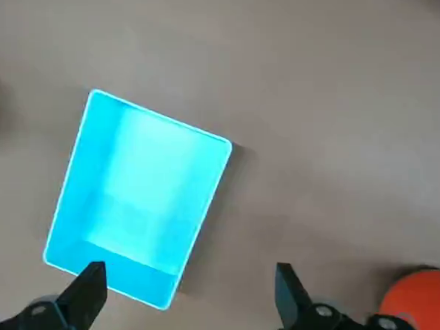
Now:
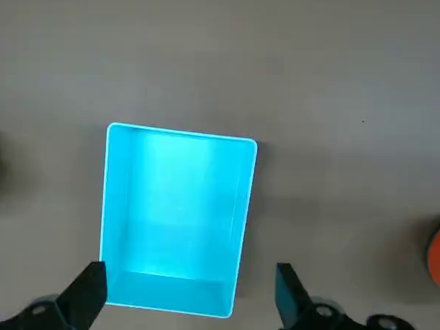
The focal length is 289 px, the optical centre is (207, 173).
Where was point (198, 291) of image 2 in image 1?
[141, 276]
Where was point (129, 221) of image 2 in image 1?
[93, 190]
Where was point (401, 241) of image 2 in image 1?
[357, 280]
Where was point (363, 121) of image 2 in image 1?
[346, 149]
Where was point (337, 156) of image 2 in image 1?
[312, 179]
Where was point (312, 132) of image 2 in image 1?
[292, 148]
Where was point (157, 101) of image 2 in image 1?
[147, 80]
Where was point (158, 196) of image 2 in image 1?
[127, 174]
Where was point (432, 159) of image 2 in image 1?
[408, 205]
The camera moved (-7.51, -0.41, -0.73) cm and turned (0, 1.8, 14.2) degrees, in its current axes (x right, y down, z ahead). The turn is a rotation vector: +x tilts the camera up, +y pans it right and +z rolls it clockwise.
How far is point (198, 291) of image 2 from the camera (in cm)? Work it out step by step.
In image 1: (141, 276)
Lens distortion: small
Corrected for the turn = (141, 276) rotated by (0, -1.8, -14.2) degrees = (159, 291)
Parallax in x = 159 − 198 = -39 px
Pixels from centre = 159 − 207 = -48 px
Depth = (focal length × move right − pixels from centre × move ahead) / parallax = (289 × (-7.51) − (-48) × (-0.73)) / (-39) = (-2170.39 − 35.04) / (-39) = -2205.43 / (-39) = 56.5 cm
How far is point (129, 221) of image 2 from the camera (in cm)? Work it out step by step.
In image 1: (93, 190)
Lens distortion: small
Corrected for the turn = (93, 190) rotated by (0, -1.8, -14.2) degrees = (90, 219)
Parallax in x = 90 − 129 = -39 px
Pixels from centre = 90 − 207 = -117 px
Depth = (focal length × move right − pixels from centre × move ahead) / parallax = (289 × (-7.51) − (-117) × (-0.73)) / (-39) = (-2170.39 − 85.41) / (-39) = -2255.8 / (-39) = 57.8 cm
